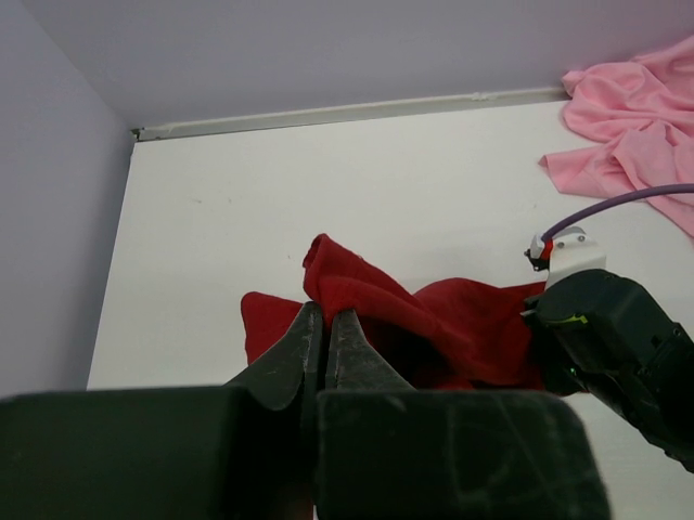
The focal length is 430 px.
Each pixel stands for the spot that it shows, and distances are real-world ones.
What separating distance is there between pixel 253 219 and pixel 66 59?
361 mm

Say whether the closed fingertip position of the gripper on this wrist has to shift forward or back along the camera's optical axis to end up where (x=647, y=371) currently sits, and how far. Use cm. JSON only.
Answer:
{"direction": "forward", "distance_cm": 12.4}

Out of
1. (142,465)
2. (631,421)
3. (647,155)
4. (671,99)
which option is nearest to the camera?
(142,465)

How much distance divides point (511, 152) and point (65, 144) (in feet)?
2.177

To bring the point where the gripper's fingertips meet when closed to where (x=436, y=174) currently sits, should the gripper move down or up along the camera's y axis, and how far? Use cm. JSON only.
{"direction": "up", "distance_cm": 15.6}

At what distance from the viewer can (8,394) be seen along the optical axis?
0.487 metres

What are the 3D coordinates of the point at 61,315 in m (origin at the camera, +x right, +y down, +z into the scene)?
(-0.398, 0.068, 0.578)

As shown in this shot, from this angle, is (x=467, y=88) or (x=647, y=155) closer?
(x=647, y=155)

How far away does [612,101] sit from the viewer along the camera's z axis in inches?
25.41

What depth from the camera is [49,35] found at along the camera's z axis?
1.937 ft

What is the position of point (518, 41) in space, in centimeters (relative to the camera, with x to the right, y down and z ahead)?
(25.2, -33.6, 62.9)

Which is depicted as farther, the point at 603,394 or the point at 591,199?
the point at 591,199

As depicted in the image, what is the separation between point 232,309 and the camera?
593mm

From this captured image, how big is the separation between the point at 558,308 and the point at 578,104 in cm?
49.4

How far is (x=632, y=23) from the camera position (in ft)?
1.987

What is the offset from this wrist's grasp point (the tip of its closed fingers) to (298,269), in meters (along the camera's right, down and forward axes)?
(-0.068, -0.012, 0.459)

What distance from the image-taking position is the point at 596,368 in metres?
0.302

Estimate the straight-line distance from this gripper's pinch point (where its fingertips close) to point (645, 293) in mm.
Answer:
240

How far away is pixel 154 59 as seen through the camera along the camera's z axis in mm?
635

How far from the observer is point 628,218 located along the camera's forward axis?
59.2cm

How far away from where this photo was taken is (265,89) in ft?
2.289

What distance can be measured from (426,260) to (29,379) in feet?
1.745

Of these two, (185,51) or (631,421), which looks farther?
(185,51)

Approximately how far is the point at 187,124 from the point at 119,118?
0.114m

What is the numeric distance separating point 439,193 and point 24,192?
0.558m

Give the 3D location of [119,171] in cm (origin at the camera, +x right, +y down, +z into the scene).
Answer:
(-39.4, -16.2, 72.1)

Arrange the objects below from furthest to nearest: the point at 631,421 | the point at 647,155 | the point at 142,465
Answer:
the point at 647,155 → the point at 631,421 → the point at 142,465
